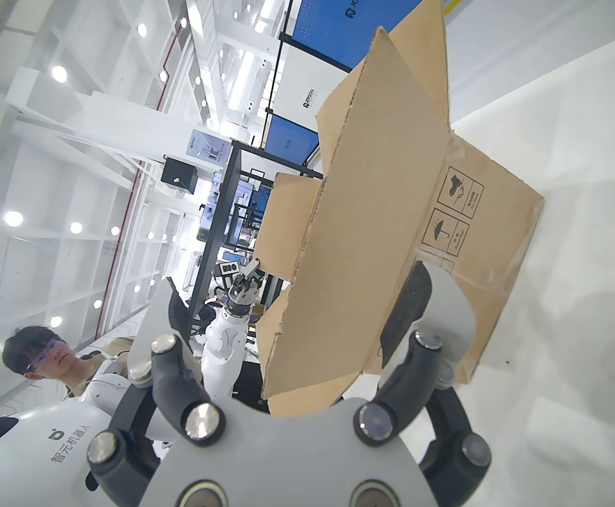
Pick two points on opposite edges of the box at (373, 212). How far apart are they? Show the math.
Actual size ≈ 46.1 cm
Opposite edges: (276, 176), (519, 267)
Size in the image = √((519 - 276)² + (267 - 176)²) = 259 px
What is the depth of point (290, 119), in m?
3.339
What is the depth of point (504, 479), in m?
0.203
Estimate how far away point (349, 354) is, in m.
0.201
